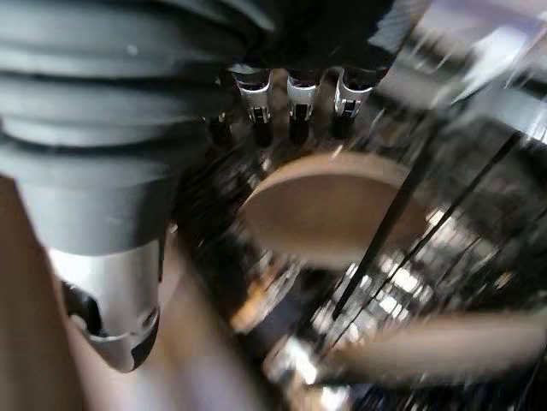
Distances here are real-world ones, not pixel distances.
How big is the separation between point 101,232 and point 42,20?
0.042 metres

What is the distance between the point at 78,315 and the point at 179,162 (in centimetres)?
5.5

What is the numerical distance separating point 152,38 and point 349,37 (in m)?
0.054

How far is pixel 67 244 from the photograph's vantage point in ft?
0.212

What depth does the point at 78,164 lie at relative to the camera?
53mm

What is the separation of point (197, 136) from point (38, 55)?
0.030 m

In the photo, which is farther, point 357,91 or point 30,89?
point 357,91

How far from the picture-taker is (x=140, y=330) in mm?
88

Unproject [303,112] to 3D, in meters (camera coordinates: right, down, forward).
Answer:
(0.025, -0.061, 0.156)

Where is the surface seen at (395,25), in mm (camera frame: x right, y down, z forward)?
(35, -51, 71)

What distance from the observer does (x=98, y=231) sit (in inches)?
2.50

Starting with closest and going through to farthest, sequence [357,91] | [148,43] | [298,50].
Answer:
[148,43]
[298,50]
[357,91]

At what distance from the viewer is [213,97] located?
0.198ft

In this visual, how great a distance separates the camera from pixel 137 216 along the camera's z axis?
0.213 feet

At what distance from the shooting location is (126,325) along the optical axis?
8.4 cm

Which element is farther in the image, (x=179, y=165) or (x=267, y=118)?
(x=267, y=118)

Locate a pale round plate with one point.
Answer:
[329, 206]

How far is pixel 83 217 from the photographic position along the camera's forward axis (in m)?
0.061
